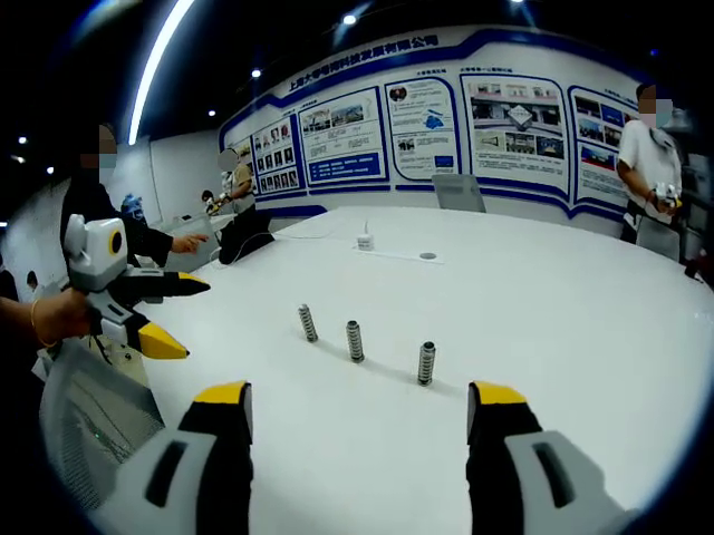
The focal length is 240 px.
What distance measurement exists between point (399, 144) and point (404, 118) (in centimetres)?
27.9

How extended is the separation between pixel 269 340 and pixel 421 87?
7.830 ft

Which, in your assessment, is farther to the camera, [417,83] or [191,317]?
[417,83]

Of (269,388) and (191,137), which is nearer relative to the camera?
(269,388)

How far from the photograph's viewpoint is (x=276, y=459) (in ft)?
0.530

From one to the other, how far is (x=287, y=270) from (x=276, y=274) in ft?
0.105

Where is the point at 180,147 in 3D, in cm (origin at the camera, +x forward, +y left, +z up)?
(303.3, 354.1, 250.8)

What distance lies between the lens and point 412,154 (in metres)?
2.049

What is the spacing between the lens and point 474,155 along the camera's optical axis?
1725 millimetres

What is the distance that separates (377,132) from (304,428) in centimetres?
253.5

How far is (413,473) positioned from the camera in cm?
14.4

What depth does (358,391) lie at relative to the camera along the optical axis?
23.8cm

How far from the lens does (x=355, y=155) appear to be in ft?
7.817

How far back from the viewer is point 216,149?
373.6 cm

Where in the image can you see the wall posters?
(602, 132)

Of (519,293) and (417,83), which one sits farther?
(417,83)

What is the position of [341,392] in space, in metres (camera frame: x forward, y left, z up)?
(0.238, 0.022, -0.131)

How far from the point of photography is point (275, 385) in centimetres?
25.2
